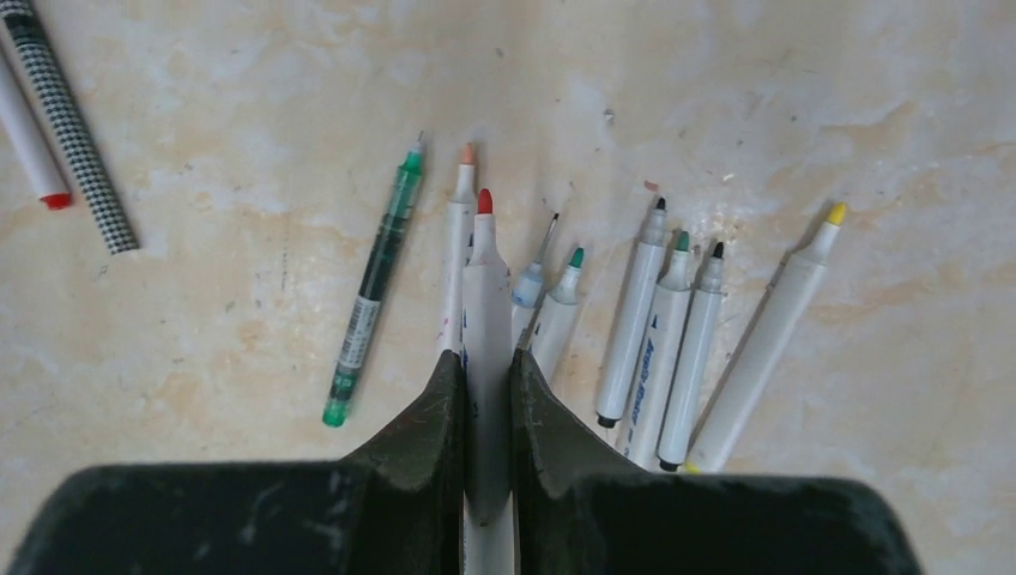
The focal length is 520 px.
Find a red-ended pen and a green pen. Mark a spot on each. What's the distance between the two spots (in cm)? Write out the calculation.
Red-ended pen: at (30, 138), depth: about 20.7 cm
Green pen: at (376, 282), depth: about 19.8 cm
Gap across the image: about 15.4 cm
Depth gap = 20.7 - 19.8 = 0.9 cm
Straight-line distance = sqrt(gap across the image^2 + depth gap^2) = sqrt(15.4^2 + 0.9^2) = 15.4 cm
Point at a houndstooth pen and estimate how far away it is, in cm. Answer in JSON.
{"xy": [66, 121], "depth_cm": 20.2}
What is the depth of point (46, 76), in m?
0.20
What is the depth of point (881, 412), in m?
0.19
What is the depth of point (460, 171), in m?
0.19
